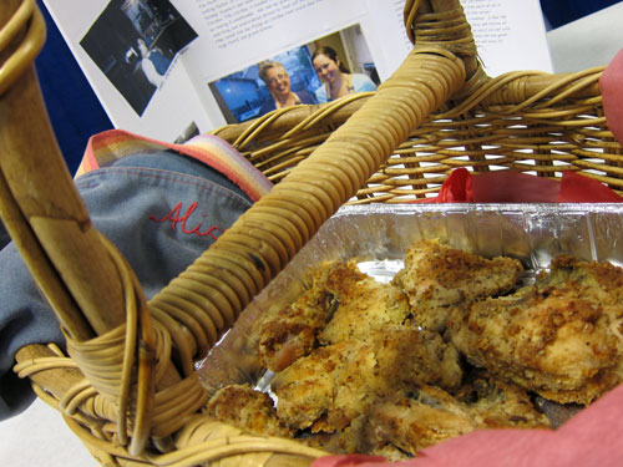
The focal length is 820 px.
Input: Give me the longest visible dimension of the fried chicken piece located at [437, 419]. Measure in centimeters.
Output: 9.6 centimeters end to end.
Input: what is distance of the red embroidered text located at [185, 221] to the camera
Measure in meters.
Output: About 0.535 meters.
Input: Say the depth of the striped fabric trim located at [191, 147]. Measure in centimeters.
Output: Looks like 56.7 centimeters.
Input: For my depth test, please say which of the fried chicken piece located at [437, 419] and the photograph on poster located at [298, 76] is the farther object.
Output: That's the photograph on poster.
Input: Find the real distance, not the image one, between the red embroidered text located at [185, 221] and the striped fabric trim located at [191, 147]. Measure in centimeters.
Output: About 6.1 centimeters, straight-line.
